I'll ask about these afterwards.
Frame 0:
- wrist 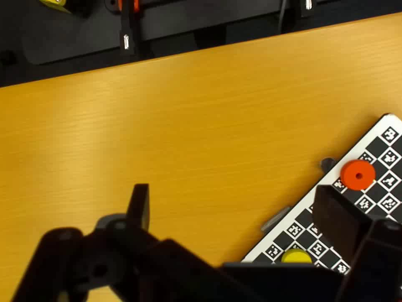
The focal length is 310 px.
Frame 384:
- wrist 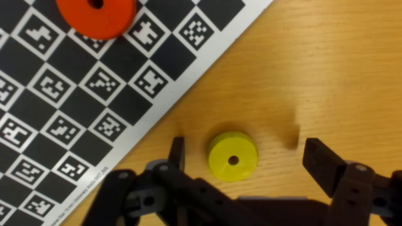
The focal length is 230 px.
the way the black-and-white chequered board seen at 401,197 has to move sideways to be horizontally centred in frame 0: left.
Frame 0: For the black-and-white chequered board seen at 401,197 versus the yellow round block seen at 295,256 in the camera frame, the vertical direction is up.
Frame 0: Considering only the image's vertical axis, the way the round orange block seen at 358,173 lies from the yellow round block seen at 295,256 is up.
